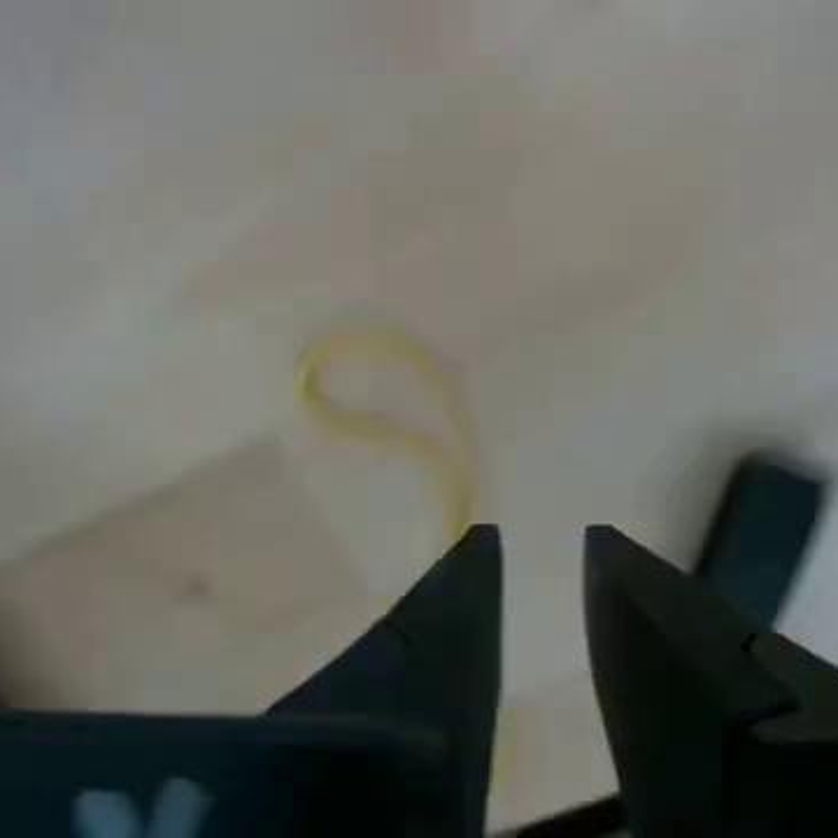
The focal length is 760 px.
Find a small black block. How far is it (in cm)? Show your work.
Pixel: (762, 534)
Endpoints: (714, 517), (806, 555)
Size in the image = √((806 - 714)² + (555 - 517)²) = 100 px
Real size ≈ 2.3 cm
Distance from the camera = focal length × real size / size in the image = 760 × 2.3 / 100 = 17.5 cm
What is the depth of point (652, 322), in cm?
16.4
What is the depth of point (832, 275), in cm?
16.0
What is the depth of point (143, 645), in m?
0.197
